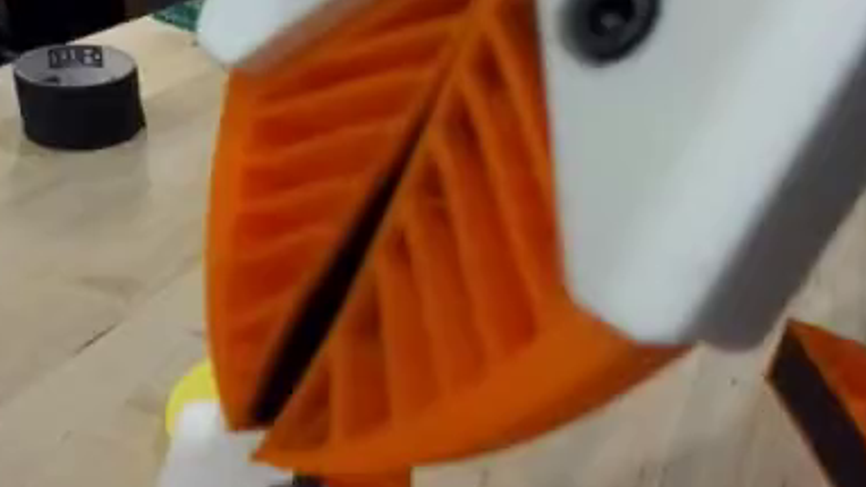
Operator: Depth reading at the black tape roll?
Robot: 0.574 meters.
Operator: Check whether the black tape roll measures more than 0.06 meters from side to side. Reply YES or NO.
Robot: YES.
